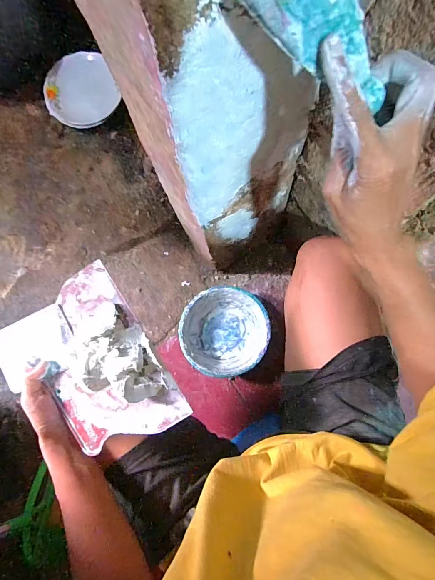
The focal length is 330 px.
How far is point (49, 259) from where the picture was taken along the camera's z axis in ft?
2.992

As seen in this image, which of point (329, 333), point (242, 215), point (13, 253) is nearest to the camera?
point (329, 333)

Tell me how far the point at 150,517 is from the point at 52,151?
100.4 cm

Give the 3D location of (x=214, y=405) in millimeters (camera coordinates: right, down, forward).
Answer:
(-6, 285, 768)

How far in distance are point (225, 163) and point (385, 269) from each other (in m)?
0.219

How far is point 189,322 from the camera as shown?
0.758 metres

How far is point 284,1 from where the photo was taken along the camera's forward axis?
0.204 metres

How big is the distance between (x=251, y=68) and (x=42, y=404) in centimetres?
40.9

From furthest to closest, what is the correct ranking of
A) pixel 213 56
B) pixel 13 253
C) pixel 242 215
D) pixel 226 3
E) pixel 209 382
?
1. pixel 13 253
2. pixel 209 382
3. pixel 242 215
4. pixel 213 56
5. pixel 226 3

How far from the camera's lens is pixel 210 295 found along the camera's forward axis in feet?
2.491

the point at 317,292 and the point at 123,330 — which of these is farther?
the point at 317,292

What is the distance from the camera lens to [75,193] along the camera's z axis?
0.987m

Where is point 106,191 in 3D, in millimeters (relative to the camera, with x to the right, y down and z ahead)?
(-312, -269, 981)

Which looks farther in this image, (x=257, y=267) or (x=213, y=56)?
(x=257, y=267)

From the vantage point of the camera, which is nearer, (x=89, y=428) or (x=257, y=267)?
(x=89, y=428)

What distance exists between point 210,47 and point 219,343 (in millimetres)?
618

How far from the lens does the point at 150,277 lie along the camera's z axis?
2.822ft

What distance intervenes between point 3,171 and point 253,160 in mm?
889

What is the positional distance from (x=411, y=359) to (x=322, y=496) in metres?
0.161

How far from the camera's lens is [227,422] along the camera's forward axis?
75.9 centimetres

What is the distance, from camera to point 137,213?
0.935 metres

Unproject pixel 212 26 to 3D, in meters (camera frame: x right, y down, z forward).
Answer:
(-0.003, -0.168, 0.237)

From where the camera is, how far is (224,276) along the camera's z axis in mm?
831
